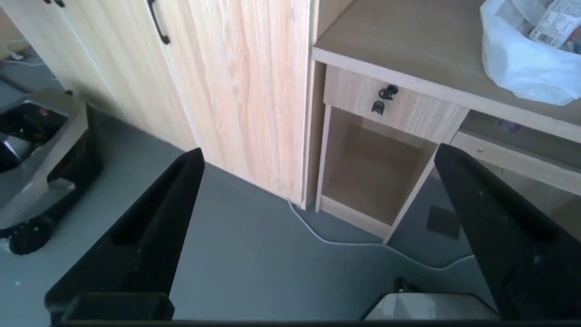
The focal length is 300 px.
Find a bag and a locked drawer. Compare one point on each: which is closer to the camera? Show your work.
Bag: pixel (531, 68), depth ≈ 49.5 cm
Locked drawer: pixel (428, 117), depth ≈ 61.9 cm
Comparison: 49.5 < 61.9
Closer: bag
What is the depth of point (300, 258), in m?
1.046
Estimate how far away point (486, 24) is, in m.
0.542
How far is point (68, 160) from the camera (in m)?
1.035
